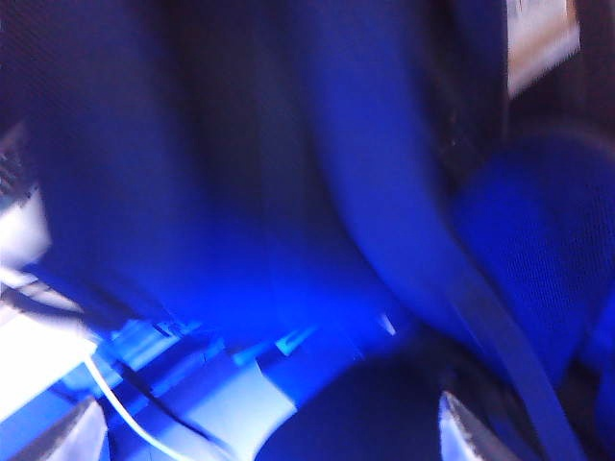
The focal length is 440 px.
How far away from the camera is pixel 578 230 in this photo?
1.112 feet

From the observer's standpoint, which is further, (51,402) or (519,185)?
(51,402)

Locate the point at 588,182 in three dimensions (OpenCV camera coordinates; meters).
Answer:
(0.199, -0.033, 0.317)

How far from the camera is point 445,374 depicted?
612 millimetres

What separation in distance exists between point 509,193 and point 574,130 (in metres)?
0.079

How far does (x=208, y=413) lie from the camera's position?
132.6 centimetres

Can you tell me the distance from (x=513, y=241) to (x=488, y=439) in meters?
0.355

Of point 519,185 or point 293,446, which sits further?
point 293,446

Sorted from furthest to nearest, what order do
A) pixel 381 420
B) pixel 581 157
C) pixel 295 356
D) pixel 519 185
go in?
pixel 295 356, pixel 381 420, pixel 519 185, pixel 581 157

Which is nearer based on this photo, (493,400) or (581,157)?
(581,157)

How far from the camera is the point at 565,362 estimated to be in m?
0.439

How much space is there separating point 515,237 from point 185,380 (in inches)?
51.61

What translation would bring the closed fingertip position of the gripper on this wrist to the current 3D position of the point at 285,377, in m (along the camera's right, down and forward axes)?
(-0.040, 0.229, 0.687)

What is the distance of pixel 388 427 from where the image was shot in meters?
0.589

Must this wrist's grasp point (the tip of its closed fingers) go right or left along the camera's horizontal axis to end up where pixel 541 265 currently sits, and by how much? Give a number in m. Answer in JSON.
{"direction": "right", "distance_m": 0.209}

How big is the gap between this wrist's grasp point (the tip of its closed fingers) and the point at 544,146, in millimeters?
323

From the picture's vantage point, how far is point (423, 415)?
58.4 centimetres

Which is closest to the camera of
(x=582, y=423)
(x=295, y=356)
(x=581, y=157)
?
(x=581, y=157)

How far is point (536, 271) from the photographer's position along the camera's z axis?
1.288ft

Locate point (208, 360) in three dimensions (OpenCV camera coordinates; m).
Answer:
(-0.351, 0.441, 1.467)

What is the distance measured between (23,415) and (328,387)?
86.6cm

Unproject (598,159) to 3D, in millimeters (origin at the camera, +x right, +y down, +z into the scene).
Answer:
(198, -48, 305)

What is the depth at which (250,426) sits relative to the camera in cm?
123.5

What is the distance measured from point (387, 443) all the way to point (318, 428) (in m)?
0.104

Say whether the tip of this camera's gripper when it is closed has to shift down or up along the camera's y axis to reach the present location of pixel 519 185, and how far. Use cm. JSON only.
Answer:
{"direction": "up", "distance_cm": 7.4}

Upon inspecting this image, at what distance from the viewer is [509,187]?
37.8 centimetres

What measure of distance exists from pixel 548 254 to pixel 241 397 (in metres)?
1.134
